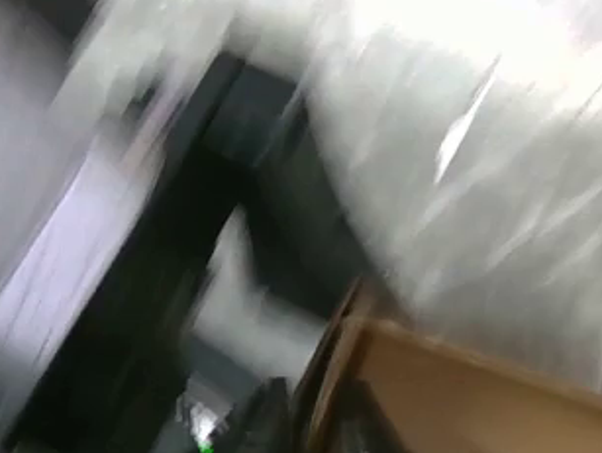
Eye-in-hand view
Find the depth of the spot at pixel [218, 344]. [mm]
326 mm.
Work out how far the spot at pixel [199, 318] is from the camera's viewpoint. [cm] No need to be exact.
33 cm.
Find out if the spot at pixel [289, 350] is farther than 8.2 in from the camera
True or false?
True.
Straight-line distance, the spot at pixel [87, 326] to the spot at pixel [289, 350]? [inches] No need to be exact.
7 in.
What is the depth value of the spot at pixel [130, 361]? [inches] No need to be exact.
6 in.
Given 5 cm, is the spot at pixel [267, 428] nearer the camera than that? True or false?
False.
